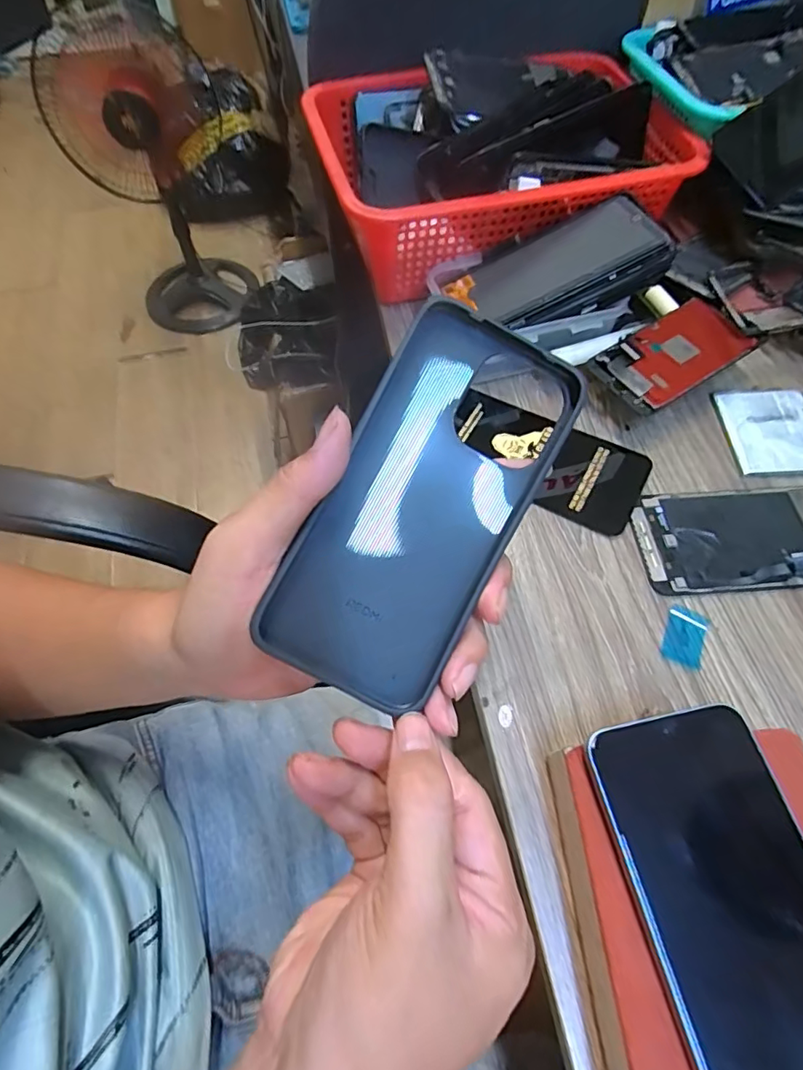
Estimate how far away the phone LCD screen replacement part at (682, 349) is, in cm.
40.3
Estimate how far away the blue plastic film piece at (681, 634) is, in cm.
32.9
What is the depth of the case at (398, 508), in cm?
23.1
